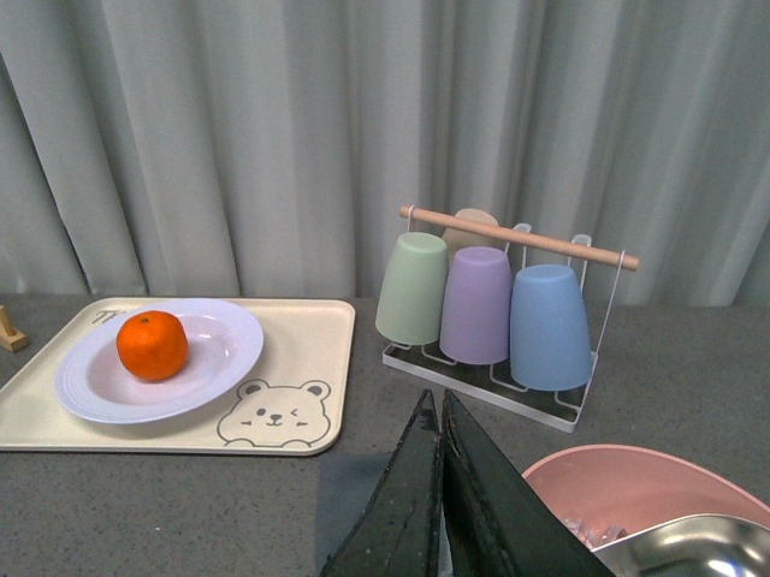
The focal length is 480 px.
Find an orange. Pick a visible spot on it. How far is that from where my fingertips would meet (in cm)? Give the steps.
Where the fingertips would meet: pixel (423, 402), depth ≈ 10.0 cm
Orange: pixel (150, 341), depth ≈ 52.0 cm
Forward = object depth - fingertip depth = 52.0 - 10.0 = 42.0 cm
Right of the fingertips ≈ -26.4 cm
Down from the fingertips ≈ 2.9 cm
Total distance = sqrt(forward^2 + right^2 + down^2) = sqrt(42.0^2 + (-26.4)^2 + 2.9^2) = 49.7 cm
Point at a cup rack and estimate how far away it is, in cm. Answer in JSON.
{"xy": [557, 409], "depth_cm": 51.2}
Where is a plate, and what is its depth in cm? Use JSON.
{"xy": [98, 390], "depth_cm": 51.6}
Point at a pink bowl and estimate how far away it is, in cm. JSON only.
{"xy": [632, 487], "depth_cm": 35.6}
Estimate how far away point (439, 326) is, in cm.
52.7
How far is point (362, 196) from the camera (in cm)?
67.3
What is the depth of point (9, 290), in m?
0.742
